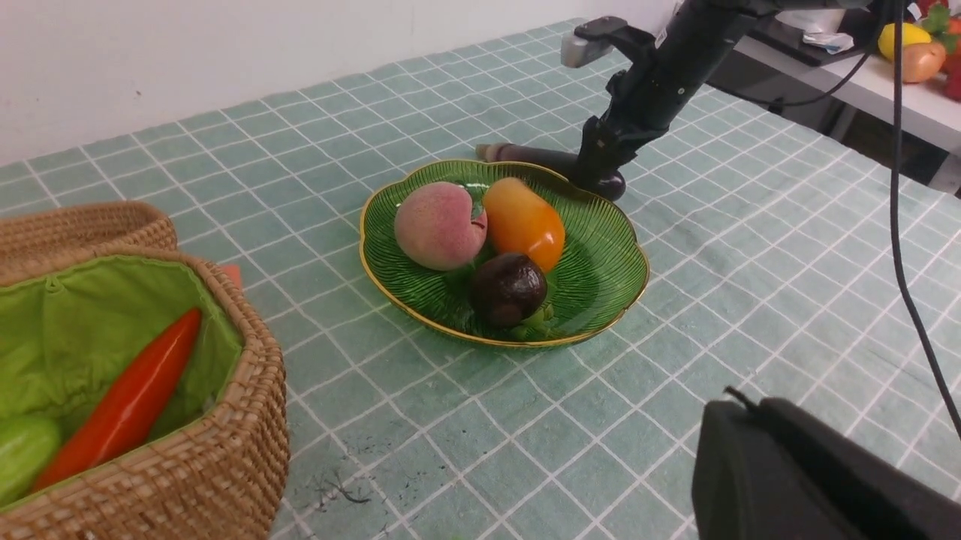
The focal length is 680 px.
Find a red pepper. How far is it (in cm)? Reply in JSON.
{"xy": [115, 432], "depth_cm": 35.1}
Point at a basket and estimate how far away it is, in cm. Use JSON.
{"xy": [195, 486], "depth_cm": 29.9}
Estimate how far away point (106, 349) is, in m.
0.40
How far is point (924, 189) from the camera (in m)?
0.81
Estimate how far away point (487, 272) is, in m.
0.50
